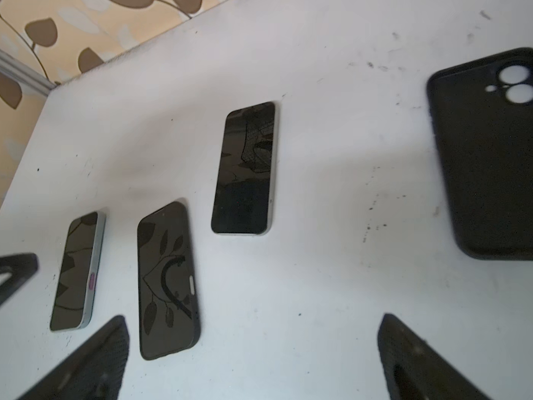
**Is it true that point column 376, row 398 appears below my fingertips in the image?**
Yes.

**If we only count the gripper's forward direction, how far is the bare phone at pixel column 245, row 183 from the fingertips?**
I'd say 190 millimetres.

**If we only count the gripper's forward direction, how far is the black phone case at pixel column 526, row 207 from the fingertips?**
I'd say 82 millimetres.

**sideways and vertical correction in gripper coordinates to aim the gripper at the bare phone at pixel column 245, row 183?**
It's 5 millimetres to the left and 38 millimetres down in the gripper's frame.

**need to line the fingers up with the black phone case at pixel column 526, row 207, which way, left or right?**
That's right.

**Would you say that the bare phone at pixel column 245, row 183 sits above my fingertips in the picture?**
Yes.

